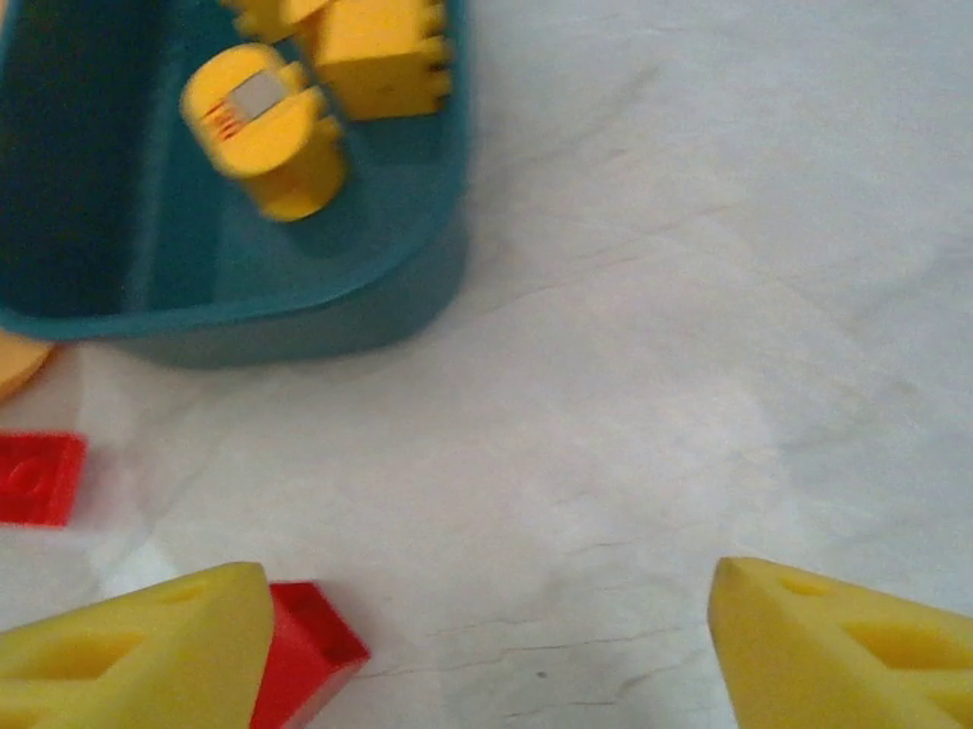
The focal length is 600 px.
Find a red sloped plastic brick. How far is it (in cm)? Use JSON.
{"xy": [41, 463], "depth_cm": 19.9}
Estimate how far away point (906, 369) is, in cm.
18.5
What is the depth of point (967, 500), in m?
0.170
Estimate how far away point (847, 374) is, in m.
0.187
